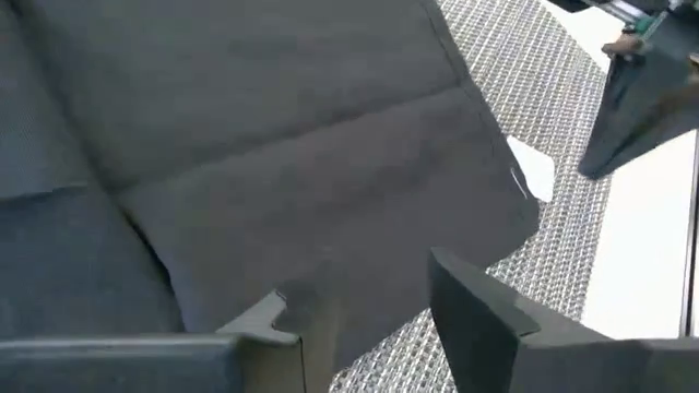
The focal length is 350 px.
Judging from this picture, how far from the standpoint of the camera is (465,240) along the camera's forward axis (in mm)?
216

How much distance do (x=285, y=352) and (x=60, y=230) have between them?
0.131 metres

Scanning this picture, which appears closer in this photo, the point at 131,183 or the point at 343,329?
the point at 131,183

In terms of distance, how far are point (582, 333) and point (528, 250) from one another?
19.7 centimetres

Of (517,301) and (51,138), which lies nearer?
(517,301)

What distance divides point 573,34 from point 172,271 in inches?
15.20

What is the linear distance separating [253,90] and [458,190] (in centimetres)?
13.4

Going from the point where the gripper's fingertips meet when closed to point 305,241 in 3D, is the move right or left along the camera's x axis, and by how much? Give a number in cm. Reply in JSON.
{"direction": "left", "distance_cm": 3.3}

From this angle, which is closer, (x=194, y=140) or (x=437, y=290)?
(x=437, y=290)

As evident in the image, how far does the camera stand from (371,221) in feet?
0.627

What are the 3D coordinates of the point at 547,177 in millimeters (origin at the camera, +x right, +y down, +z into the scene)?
(147, -17, 264)

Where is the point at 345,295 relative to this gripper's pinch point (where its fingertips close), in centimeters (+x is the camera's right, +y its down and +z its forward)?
(-1.4, 2.8, 6.6)

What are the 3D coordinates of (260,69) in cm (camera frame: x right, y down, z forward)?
(-4.8, -6.8, 18.4)

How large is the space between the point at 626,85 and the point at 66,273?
28.4cm

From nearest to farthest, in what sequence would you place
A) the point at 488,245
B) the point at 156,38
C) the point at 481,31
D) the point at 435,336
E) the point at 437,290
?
the point at 437,290, the point at 156,38, the point at 435,336, the point at 488,245, the point at 481,31

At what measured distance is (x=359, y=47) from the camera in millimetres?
216

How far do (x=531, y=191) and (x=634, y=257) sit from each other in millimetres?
121

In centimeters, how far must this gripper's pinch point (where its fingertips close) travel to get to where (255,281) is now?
7.5

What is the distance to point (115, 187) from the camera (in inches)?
5.65

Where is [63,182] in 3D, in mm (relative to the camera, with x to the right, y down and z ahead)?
(-112, -7, 136)

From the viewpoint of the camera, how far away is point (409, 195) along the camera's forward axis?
20.5 centimetres

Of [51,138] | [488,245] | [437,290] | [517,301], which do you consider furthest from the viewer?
[488,245]

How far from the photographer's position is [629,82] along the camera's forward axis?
19.5cm

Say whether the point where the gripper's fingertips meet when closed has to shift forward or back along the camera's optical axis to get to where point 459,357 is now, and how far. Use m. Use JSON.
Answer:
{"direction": "back", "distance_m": 0.027}

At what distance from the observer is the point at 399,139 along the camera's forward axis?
211 millimetres

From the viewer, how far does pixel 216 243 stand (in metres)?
0.155

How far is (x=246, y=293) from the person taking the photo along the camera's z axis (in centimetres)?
15.6
